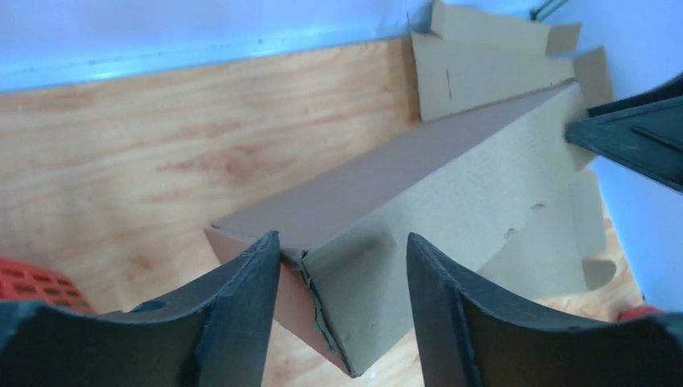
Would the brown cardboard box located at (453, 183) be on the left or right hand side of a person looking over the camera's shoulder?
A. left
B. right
B

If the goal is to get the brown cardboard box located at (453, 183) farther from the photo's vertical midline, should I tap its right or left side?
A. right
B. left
B

